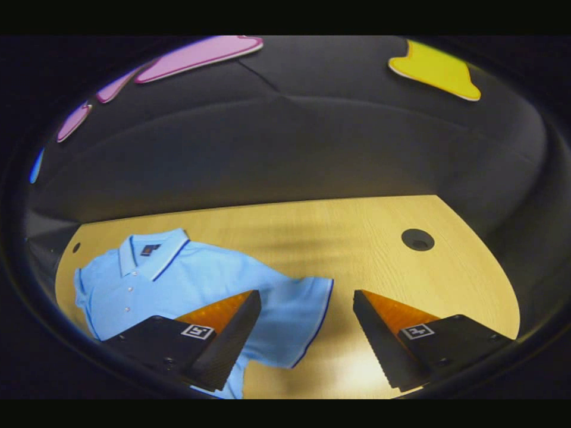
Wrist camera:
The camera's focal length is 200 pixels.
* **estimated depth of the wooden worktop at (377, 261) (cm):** 21.2
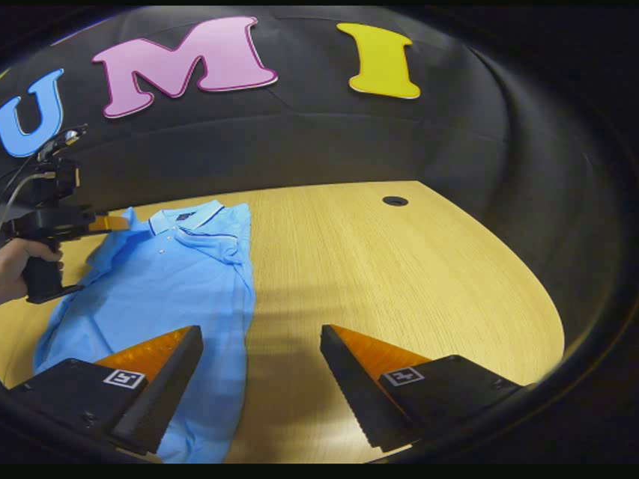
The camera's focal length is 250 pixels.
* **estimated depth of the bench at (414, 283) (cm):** 27.8
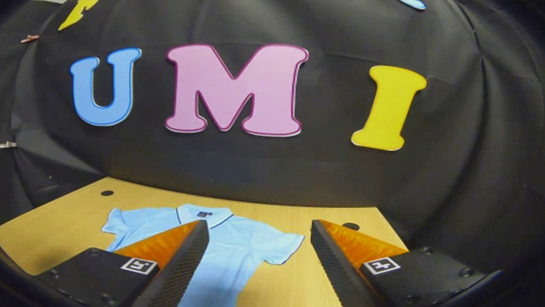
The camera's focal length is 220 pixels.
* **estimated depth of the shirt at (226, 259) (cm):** 45.1
